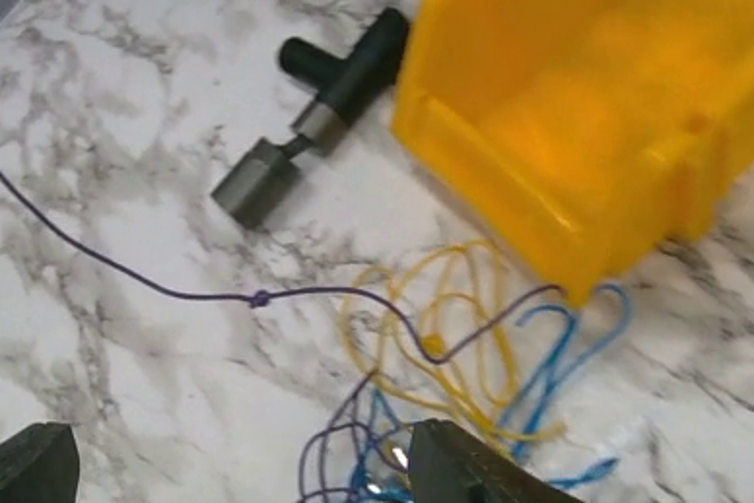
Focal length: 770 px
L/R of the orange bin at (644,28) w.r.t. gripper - Right.
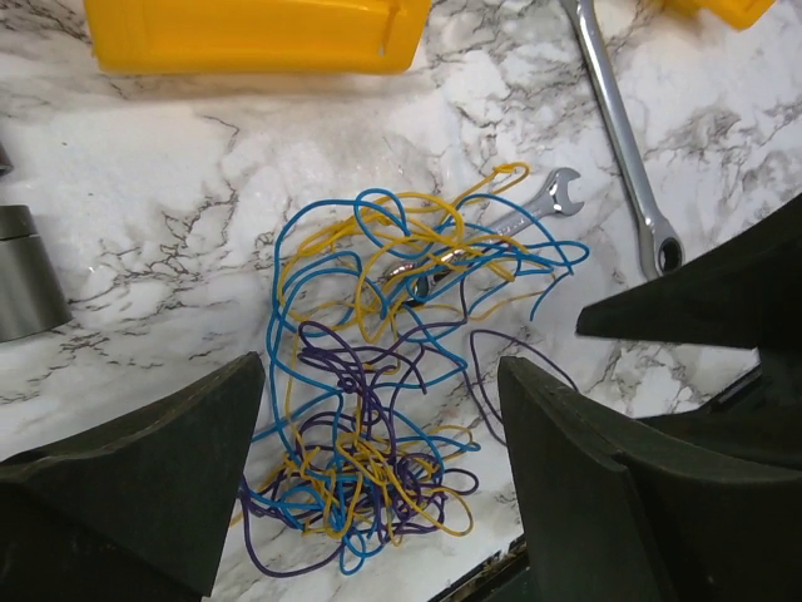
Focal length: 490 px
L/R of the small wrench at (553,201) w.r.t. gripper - Right.
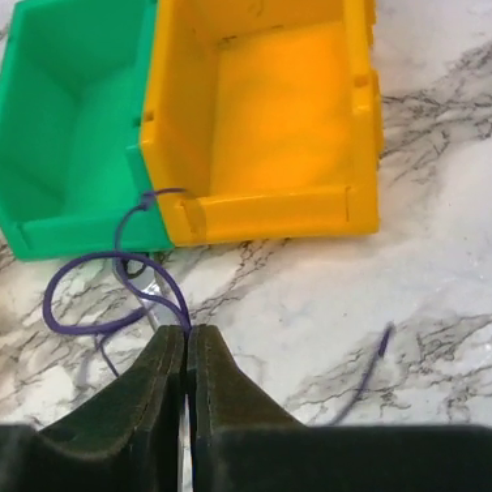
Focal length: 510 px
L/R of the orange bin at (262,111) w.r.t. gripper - Right.
